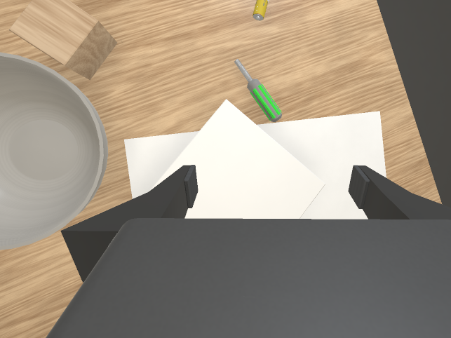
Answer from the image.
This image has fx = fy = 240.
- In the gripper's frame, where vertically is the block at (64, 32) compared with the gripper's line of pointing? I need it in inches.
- 2.6 inches up
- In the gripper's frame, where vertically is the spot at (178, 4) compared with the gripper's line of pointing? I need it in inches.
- 3.8 inches up
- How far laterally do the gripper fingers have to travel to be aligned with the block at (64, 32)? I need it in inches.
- 7.1 inches to the left
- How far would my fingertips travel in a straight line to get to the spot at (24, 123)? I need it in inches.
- about 11.4 inches
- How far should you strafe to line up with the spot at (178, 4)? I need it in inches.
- 3.9 inches to the left
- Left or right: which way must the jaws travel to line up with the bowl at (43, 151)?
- left
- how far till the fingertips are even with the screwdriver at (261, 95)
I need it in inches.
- about 7.5 inches
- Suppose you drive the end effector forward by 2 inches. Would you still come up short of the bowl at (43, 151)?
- yes
